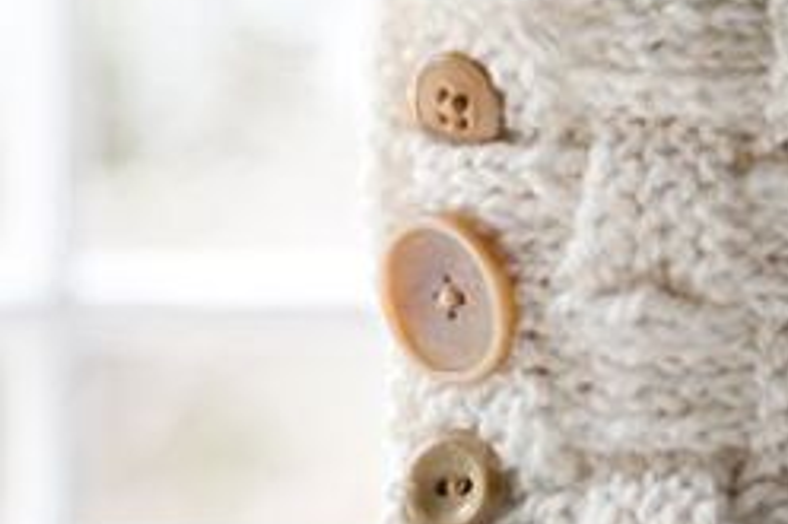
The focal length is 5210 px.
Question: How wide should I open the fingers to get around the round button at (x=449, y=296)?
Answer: 30 mm

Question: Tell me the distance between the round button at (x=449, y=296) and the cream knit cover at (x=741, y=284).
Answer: 55 mm

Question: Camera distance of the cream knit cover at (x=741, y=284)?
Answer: 897 mm

